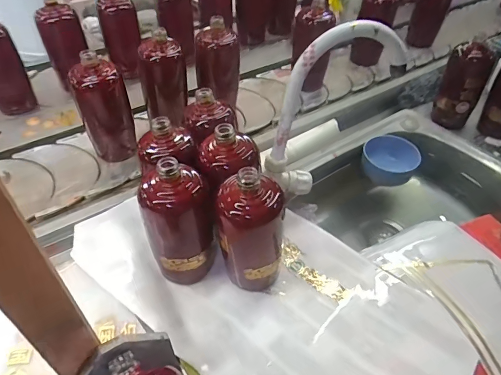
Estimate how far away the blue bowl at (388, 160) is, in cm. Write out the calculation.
Endpoints: (361, 160), (421, 160)
Physical size ≈ 12.1 cm
Size in the image = 421 - 361 = 60 px
Focal length ≈ 380 px
Depth = focal length · physical size / size in the image = 380 · 12.1 / 60 = 76.6 cm
